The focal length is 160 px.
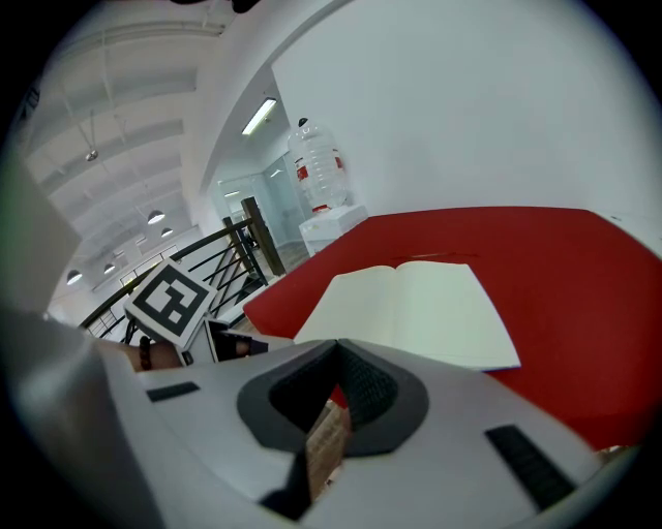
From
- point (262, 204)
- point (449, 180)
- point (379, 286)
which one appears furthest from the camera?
point (262, 204)

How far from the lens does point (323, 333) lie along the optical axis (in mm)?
218

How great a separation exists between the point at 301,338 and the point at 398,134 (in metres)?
0.870

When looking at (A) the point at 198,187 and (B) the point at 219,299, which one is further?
(A) the point at 198,187

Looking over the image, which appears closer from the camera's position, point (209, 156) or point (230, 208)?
point (209, 156)

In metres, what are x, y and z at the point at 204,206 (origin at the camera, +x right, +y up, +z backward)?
(-3.720, 1.654, -3.589)

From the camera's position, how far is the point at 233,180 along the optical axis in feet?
12.667

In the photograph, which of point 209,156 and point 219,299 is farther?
point 219,299

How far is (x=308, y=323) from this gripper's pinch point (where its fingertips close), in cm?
15.5

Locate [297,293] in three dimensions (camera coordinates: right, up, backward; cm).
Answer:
(-8.8, -7.3, -36.7)

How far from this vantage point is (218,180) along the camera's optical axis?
341.7 cm

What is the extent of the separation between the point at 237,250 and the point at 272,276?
47.92 inches

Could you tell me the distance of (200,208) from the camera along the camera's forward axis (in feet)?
11.889

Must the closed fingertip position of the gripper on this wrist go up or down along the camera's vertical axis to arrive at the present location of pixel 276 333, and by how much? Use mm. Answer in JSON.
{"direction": "down", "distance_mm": 74}

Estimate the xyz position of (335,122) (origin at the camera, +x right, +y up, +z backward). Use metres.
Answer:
(0.009, 0.784, -0.693)

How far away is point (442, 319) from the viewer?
17.2cm

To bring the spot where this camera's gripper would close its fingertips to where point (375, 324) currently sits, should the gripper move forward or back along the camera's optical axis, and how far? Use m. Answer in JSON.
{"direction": "forward", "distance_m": 0.097}

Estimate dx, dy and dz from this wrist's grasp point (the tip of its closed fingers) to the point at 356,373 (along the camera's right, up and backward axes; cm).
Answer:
(2.0, -0.9, 2.9)

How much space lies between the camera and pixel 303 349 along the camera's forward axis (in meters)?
0.080

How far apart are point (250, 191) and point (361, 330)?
212.92 inches

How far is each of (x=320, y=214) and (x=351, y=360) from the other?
80.8 cm

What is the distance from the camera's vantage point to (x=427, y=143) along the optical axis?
52.7 centimetres

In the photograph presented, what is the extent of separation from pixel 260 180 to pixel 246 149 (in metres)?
1.031

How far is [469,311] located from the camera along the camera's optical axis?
166mm

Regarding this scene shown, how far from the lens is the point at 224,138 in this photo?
60.59 inches

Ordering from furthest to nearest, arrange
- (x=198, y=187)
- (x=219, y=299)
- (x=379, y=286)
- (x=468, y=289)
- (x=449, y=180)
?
(x=198, y=187)
(x=219, y=299)
(x=449, y=180)
(x=379, y=286)
(x=468, y=289)

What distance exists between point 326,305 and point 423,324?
16.8cm
